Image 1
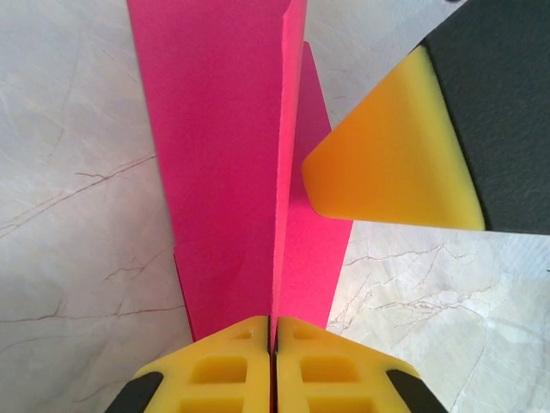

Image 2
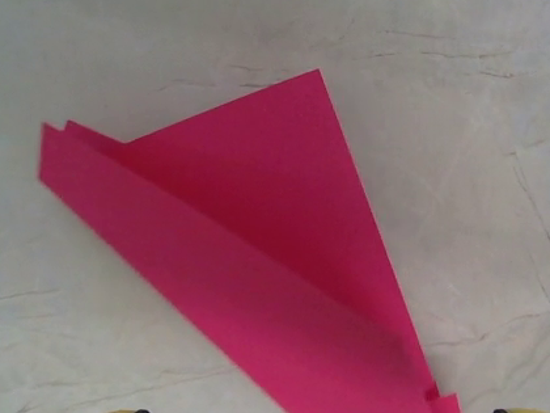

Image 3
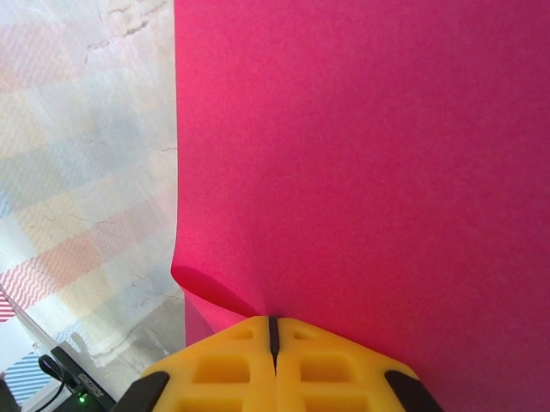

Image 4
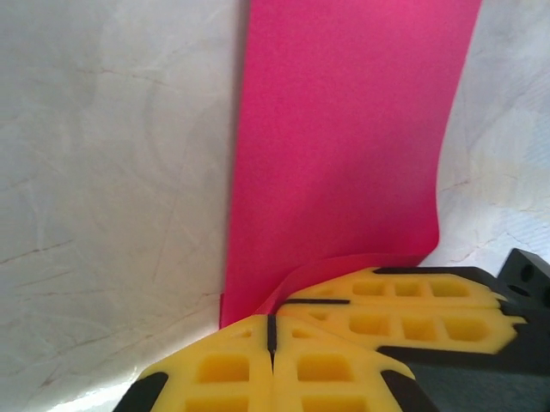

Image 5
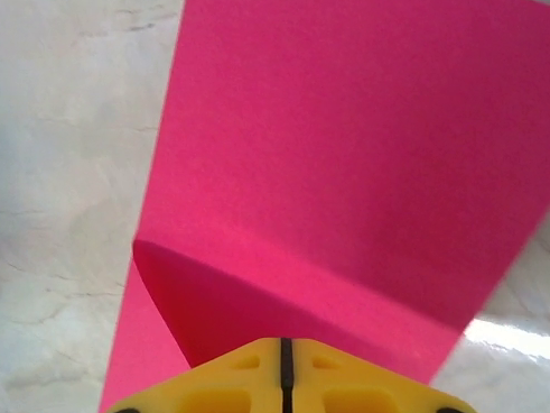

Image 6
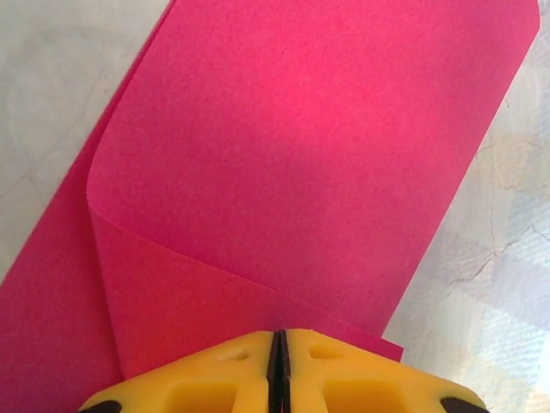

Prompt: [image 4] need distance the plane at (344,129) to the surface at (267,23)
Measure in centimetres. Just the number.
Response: 3.8

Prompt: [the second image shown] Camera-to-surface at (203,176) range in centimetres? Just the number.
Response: 14.6

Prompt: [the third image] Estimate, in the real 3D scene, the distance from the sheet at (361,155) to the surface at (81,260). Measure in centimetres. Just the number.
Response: 17.7

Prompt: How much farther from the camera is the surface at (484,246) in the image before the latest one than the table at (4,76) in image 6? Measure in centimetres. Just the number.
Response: 4.7

